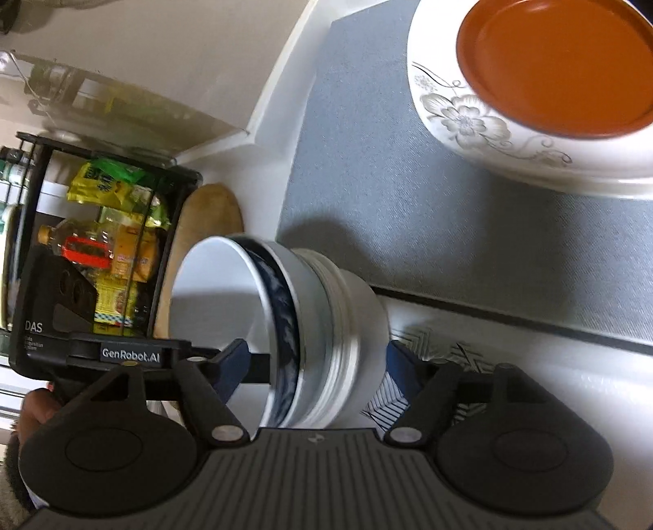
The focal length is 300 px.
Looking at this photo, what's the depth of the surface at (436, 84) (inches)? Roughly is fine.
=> 6
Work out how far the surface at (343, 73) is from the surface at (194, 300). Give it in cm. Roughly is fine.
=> 24
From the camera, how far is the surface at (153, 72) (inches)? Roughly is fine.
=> 8
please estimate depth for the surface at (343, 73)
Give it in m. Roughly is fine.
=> 0.25
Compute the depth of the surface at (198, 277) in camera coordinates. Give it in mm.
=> 182
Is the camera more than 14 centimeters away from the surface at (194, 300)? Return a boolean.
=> True
